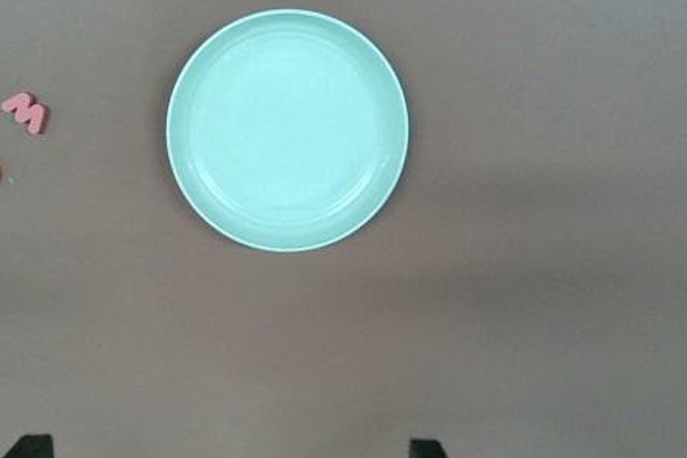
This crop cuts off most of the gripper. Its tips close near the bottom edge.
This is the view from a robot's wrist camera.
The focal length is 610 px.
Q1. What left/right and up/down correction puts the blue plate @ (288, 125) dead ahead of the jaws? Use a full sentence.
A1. Pointing the fingers straight at the blue plate calls for a shift of 25 millimetres to the right and 110 millimetres up.

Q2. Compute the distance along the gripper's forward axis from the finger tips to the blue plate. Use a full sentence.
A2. Moving straight along its axis, the tool tip reaches the level of the blue plate after 363 millimetres.

